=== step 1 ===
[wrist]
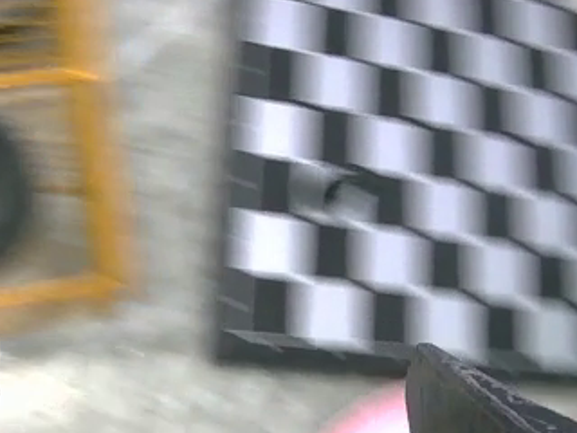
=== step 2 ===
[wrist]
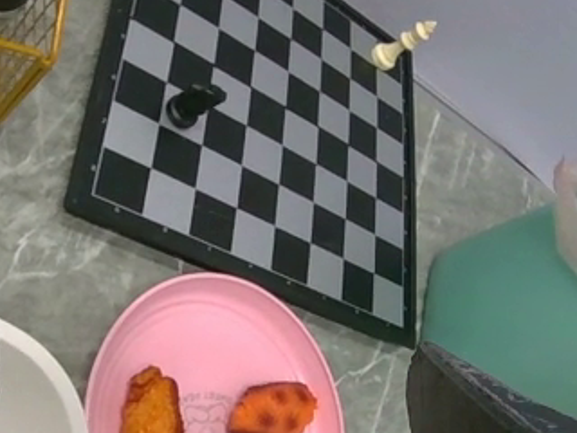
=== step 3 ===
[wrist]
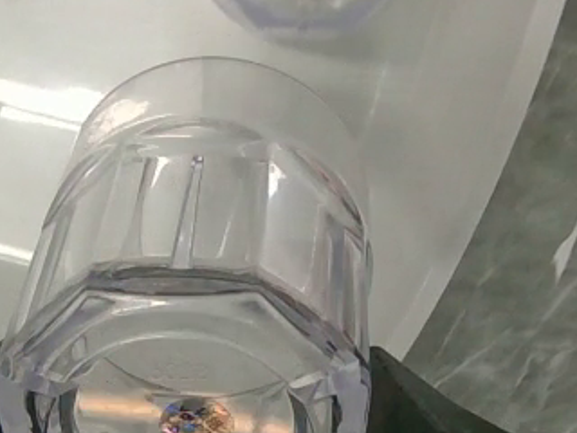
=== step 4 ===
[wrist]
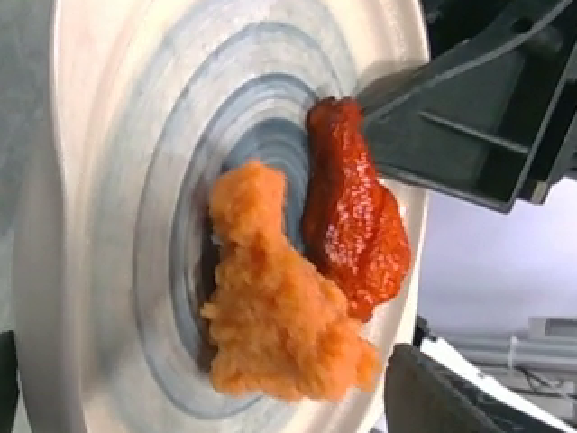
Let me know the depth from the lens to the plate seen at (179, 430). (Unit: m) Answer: Looking through the camera, the plate seen at (179, 430) is about 0.182 m away.
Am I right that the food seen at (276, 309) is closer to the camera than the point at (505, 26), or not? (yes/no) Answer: yes
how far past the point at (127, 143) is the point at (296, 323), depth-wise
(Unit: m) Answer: Relative to the camera, the point at (296, 323) is deeper than the point at (127, 143) by 0.028 m.
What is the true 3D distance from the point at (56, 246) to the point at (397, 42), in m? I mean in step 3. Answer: distance from the point at (56, 246) to the point at (397, 42) is roughly 0.199 m
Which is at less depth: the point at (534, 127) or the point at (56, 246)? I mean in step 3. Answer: Depth-wise, of the point at (534, 127) and the point at (56, 246), the nearer is the point at (56, 246).
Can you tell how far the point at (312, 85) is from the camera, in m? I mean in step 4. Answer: Seen from the camera, the point at (312, 85) lies at a depth of 0.217 m.
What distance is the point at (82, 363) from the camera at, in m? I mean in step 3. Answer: Looking through the camera, the point at (82, 363) is about 0.110 m away.
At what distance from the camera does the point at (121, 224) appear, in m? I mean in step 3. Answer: The distance between the lens and the point at (121, 224) is 0.120 m.
